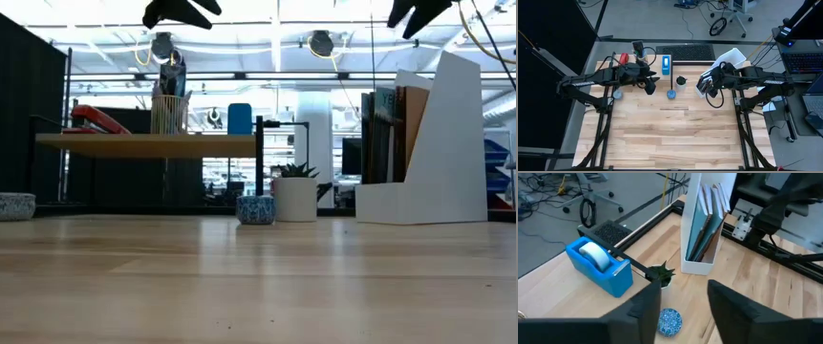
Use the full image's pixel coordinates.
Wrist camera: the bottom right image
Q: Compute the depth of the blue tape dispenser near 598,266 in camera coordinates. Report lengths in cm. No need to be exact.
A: 25 cm.
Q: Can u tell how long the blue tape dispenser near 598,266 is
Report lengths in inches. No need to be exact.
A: 5 in.
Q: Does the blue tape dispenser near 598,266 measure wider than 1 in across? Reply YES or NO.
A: YES.
